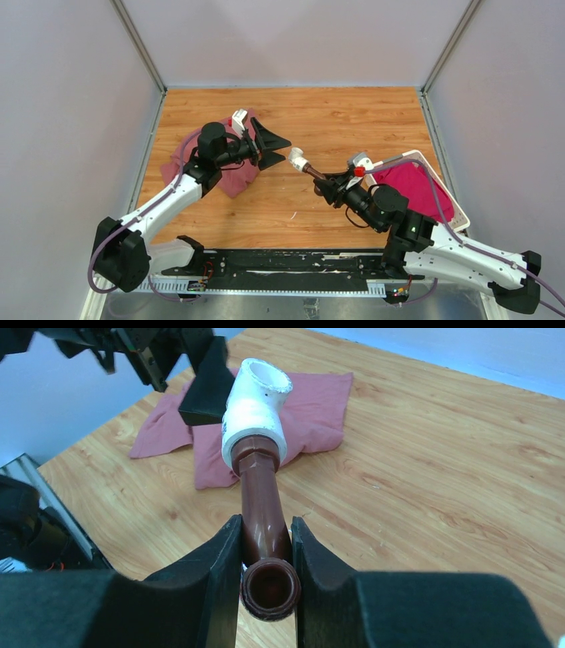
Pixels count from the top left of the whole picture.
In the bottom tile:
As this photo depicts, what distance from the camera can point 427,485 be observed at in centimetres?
44.2

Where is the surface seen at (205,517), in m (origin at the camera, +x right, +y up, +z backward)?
(-0.125, -0.046, -0.464)

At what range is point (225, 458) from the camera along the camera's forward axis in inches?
6.42

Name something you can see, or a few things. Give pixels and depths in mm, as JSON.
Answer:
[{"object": "white plastic pipe fitting", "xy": [255, 415], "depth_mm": 158}, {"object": "dark reddish-brown tap", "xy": [262, 515], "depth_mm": 127}]

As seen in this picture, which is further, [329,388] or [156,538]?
[329,388]

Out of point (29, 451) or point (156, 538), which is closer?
point (156, 538)

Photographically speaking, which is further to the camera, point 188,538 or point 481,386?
point 481,386

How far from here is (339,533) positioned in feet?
1.367

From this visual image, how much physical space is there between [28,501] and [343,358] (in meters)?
0.654

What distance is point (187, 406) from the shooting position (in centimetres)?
25.1

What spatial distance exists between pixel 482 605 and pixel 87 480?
2.146 ft

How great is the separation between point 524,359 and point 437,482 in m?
0.309

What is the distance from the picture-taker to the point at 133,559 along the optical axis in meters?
0.435

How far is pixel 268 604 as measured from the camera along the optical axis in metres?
0.103

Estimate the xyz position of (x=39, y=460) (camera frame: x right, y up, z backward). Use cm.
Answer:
(-55.6, 6.2, -65.0)

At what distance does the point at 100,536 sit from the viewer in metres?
0.471

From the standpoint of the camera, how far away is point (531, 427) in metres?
0.482
